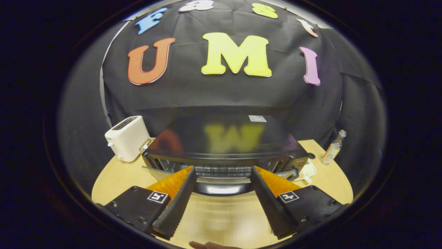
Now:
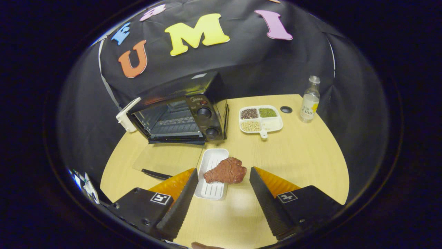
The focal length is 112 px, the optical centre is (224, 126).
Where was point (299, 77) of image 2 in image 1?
[312, 122]
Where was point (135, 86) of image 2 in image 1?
[137, 98]
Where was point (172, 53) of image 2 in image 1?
[203, 69]
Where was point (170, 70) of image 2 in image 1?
[193, 92]
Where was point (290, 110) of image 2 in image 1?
[313, 156]
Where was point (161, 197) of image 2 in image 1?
on the gripper
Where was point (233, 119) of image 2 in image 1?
hidden
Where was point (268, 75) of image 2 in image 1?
[292, 120]
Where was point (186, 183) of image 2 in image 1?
on the gripper
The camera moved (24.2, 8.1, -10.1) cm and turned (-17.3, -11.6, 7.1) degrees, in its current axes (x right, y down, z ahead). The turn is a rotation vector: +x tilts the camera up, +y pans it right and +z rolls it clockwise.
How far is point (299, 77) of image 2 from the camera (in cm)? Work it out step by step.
In image 1: (312, 122)
Lens distortion: too large to triangulate
Depth ≈ 50.8 cm
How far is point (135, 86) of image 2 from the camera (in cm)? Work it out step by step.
In image 1: (137, 98)
Lens distortion: too large to triangulate
Depth ≈ 56.5 cm
